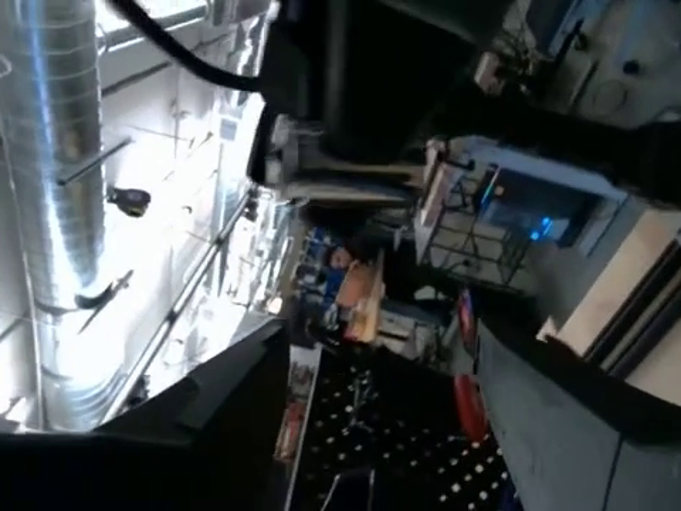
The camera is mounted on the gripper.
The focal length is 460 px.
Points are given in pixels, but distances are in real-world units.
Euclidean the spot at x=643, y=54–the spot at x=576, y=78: 0.65 m
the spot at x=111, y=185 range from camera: 3.56 m
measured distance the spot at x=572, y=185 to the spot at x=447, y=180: 0.61 m
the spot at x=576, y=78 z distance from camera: 2.84 m
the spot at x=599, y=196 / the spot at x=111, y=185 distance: 3.33 m
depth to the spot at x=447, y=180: 2.03 m
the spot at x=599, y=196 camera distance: 2.25 m
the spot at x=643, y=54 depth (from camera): 2.20 m
